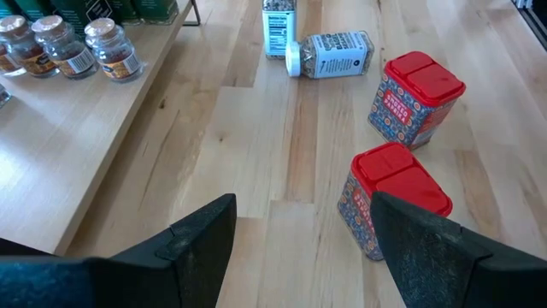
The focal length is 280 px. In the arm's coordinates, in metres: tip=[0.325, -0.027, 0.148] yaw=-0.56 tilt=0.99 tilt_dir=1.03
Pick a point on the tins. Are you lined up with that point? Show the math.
Tins: at (403, 175)
Going straight down, the gripper lands at: (294, 289)
Error right in the picture ≈ 0.079 m
Error up in the picture ≈ 0.058 m
Picture right, in the arm's axes = (cos(yaw), sin(yaw)) = (cos(-0.56), sin(-0.56)) = (0.847, -0.531)
Picture up, in the arm's axes = (-sin(yaw), cos(yaw)) = (0.531, 0.847)
Move = error right × picture right + error up × picture up = 0.079 × (0.847, -0.531) + 0.058 × (0.531, 0.847) = (0.098, 0.007) m
Target = tip + move = (0.325, -0.027) + (0.098, 0.007) = (0.423, -0.020) m
Length of the move = √(0.098² + 0.007²) = 0.098 m
Lined up (within 0.02 m)? 0.098 ≥ 0.02, so no
